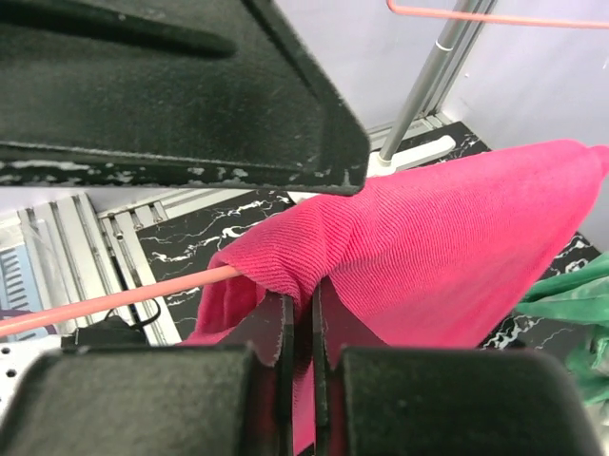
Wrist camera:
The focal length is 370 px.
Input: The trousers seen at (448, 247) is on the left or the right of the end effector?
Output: right
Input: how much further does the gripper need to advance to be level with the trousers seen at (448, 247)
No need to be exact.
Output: 2 centimeters
